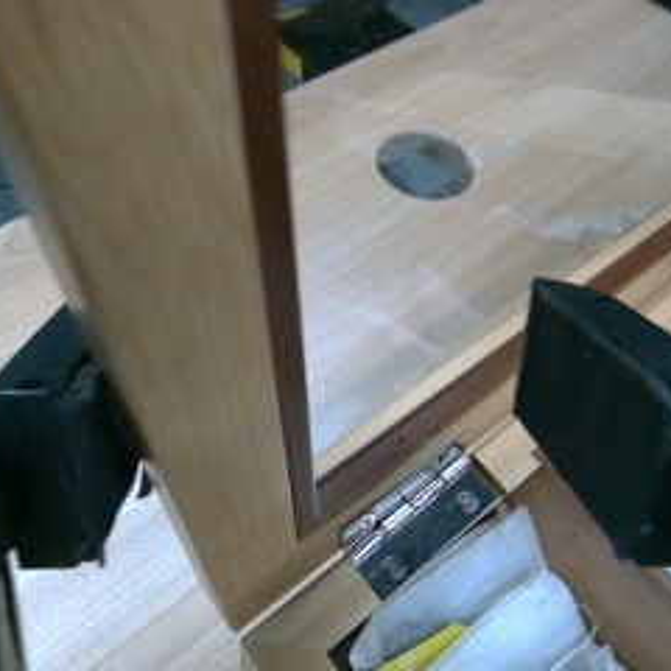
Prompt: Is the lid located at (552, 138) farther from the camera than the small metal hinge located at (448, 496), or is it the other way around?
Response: The lid

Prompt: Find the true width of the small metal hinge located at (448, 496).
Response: 17 mm

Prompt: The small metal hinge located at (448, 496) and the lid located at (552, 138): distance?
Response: 259 mm

